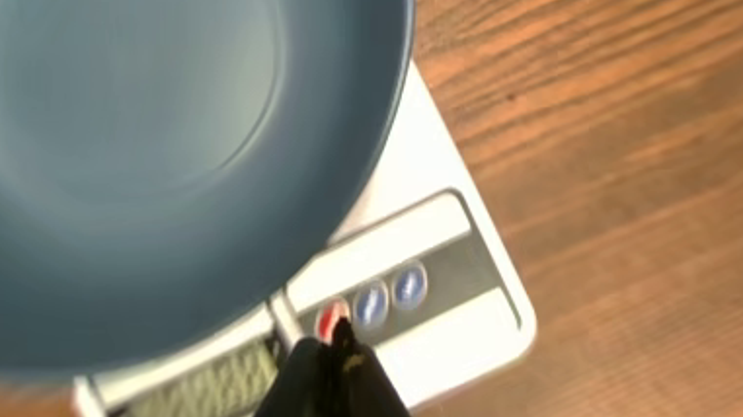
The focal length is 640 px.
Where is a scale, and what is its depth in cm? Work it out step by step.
Location: (414, 275)
Opposite edges: (75, 407), (483, 203)
Size in pixels = sqrt((483 - 75)^2 + (407 - 203)^2) = 456 px
Physical size: about 15.4 cm
Distance from the camera = focal length * physical size / size in pixels = 640 * 15.4 / 456 = 21.6 cm
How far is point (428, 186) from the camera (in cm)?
21.1
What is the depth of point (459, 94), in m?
0.23
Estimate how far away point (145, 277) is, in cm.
18.0
